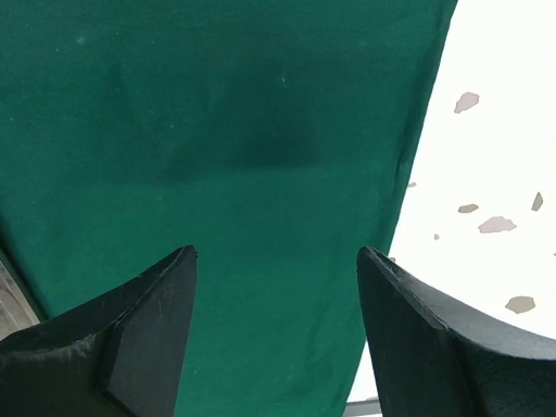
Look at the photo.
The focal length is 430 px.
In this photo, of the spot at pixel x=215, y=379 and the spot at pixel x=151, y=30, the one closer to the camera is the spot at pixel x=151, y=30.
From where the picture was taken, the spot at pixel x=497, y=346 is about six centimetres away.
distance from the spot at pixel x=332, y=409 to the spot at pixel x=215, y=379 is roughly nine centimetres
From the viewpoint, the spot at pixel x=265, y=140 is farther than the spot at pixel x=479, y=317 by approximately nine centimetres.
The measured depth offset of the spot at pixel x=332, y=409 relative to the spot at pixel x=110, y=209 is eleven centimetres.
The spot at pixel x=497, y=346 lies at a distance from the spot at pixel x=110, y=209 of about seventeen centimetres.
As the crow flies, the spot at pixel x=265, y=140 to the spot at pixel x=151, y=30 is six centimetres.
